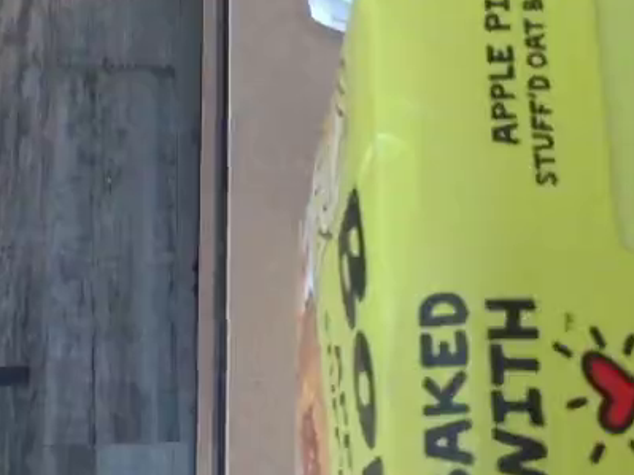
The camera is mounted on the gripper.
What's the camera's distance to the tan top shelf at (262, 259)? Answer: About 29.1 centimetres.
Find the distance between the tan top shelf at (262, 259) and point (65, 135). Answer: About 78.3 centimetres.
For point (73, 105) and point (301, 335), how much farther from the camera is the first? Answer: About 77.3 centimetres.
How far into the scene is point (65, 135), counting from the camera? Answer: About 102.3 centimetres.
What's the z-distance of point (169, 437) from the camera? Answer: About 94.2 centimetres.
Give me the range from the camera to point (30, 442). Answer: About 92.0 centimetres.
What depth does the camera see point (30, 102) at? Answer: About 102.8 centimetres.
